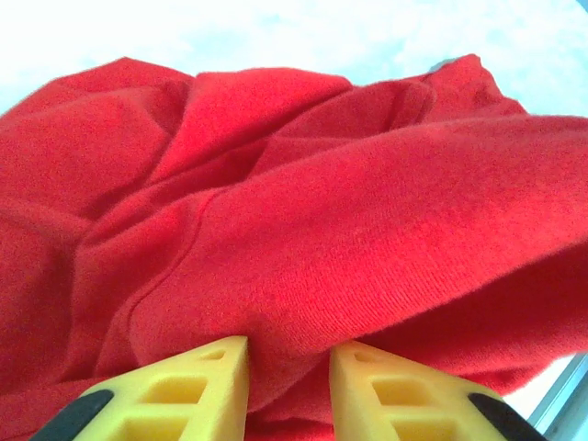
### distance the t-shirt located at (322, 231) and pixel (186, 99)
13.4 centimeters

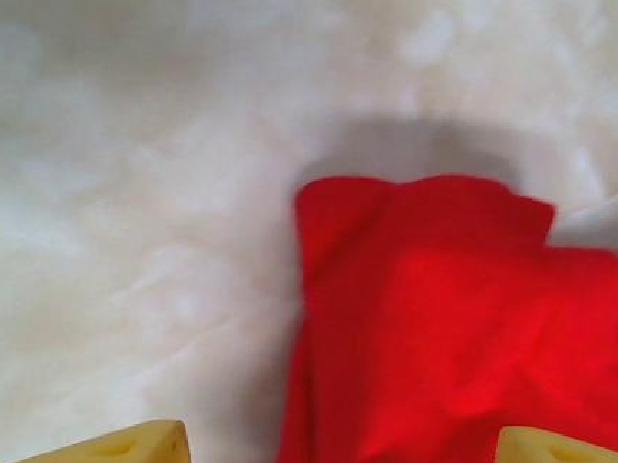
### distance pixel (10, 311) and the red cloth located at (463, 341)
12.4 centimeters

